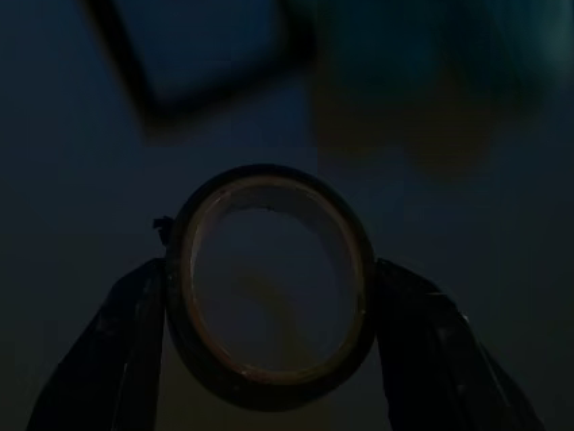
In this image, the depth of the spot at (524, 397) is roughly 7.5 centimetres.
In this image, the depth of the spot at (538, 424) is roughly 7.2 centimetres.
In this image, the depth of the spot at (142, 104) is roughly 20.0 centimetres.
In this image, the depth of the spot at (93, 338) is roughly 7.9 centimetres.
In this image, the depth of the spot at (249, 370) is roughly 9.8 centimetres.
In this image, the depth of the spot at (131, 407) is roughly 7.5 centimetres.
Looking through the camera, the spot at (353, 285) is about 11.0 centimetres away.
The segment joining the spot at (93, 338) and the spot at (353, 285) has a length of 5.3 centimetres.
